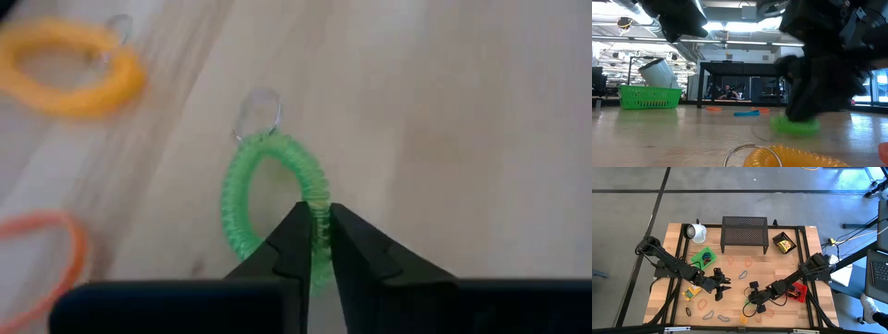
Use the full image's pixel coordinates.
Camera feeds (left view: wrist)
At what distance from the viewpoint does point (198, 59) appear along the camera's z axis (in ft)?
0.46

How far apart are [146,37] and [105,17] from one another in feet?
0.07

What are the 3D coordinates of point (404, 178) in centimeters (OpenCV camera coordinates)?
(4.8, 0.6, 13.1)

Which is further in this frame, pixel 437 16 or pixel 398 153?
pixel 437 16

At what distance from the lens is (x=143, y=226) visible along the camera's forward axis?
0.379 ft

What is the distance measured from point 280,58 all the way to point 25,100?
0.11 metres

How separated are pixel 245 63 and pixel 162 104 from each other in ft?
0.14

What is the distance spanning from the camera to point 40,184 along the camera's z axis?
0.384 ft

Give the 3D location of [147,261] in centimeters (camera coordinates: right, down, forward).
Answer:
(-5.5, 3.6, 11.2)

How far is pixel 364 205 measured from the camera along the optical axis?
0.13 meters

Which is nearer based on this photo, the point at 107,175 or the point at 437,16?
the point at 107,175

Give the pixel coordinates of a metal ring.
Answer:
(257, 113)

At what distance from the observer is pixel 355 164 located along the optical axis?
0.430ft

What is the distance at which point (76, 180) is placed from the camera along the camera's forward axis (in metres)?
0.12

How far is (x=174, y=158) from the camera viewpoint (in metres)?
0.12

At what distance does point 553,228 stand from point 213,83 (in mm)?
164

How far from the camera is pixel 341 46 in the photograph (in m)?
0.15
